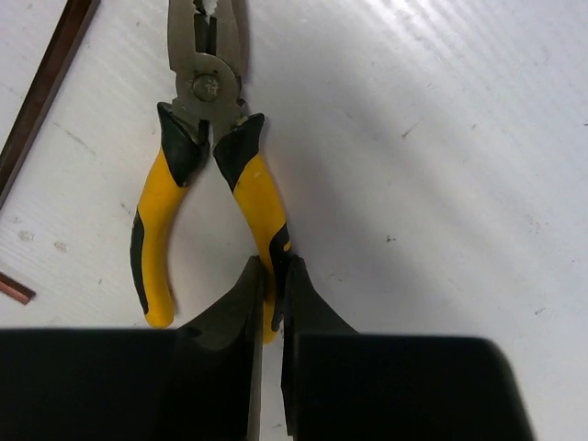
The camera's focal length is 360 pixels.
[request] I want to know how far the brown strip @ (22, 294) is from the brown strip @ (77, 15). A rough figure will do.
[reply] 130 millimeters
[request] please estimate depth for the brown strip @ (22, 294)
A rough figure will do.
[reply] 168 millimeters
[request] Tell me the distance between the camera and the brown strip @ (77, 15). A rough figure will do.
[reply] 109 millimeters
